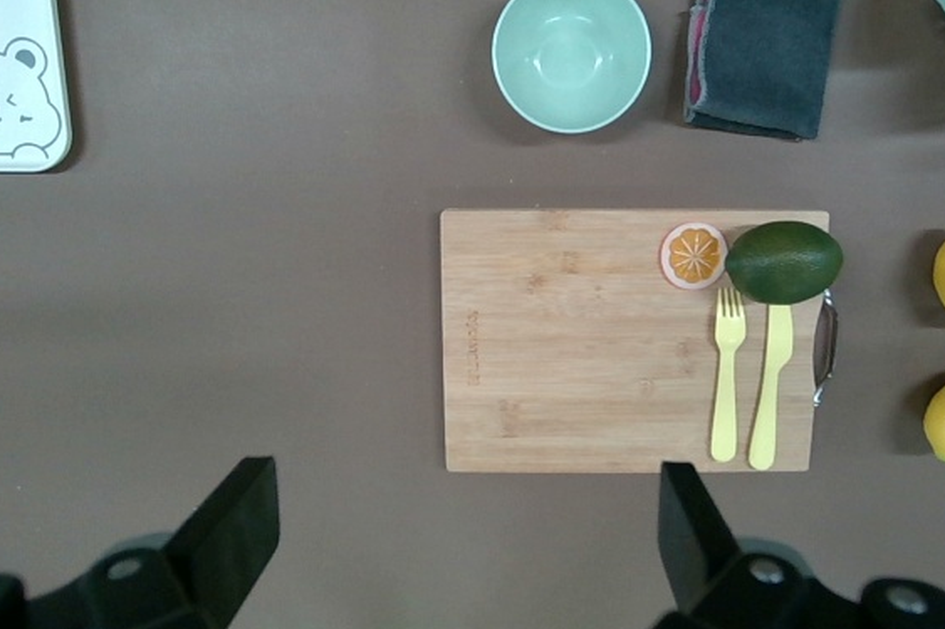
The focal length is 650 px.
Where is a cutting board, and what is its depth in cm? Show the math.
Location: (578, 359)
Endpoints: (635, 210), (635, 470)
Apparent span = 470 - 210 = 260 px
Physical span ~ 23.6 cm
Depth = focal length * physical span / apparent span = 650 * 23.6 / 260 = 59.0 cm
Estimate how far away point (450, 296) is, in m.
0.56
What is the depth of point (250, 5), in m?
0.54
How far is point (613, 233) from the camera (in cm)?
55.1
